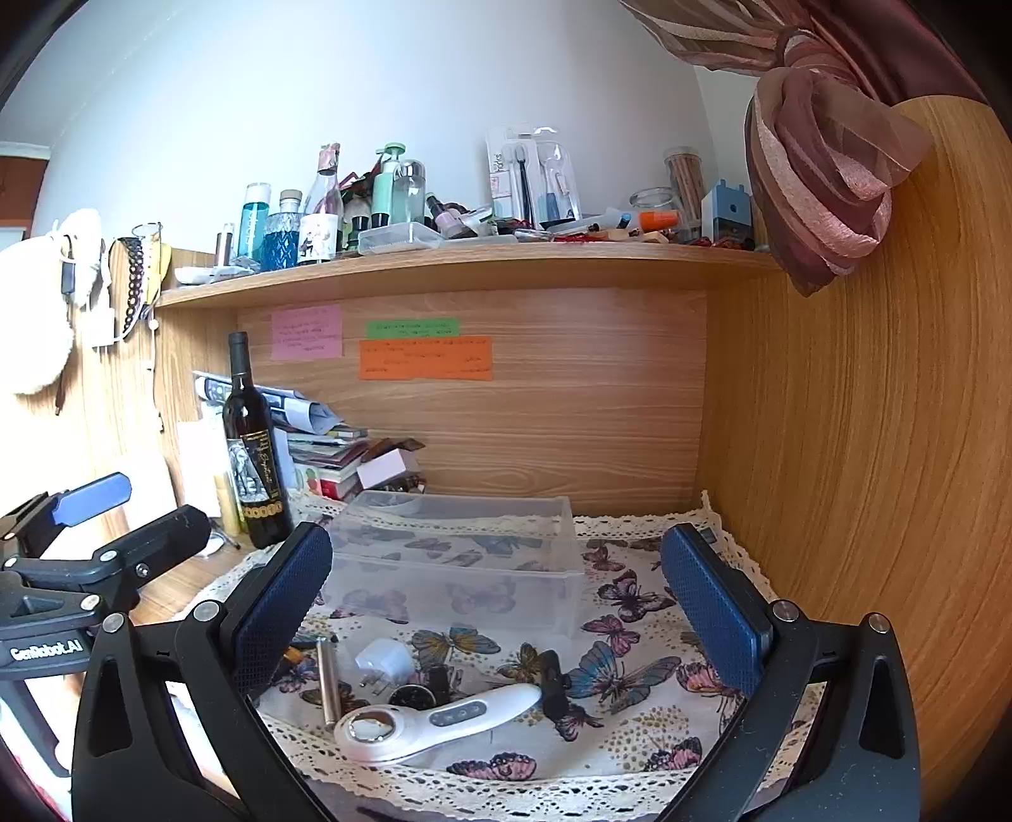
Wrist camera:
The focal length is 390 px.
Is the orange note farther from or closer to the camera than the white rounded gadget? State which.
farther

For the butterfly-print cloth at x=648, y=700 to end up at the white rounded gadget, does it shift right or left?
left

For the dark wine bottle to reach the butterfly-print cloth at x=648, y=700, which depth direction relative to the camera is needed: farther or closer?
closer

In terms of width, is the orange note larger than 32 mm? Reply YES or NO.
YES

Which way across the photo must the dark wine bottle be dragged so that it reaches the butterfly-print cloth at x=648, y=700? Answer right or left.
right

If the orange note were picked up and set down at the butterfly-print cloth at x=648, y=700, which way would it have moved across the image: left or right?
right

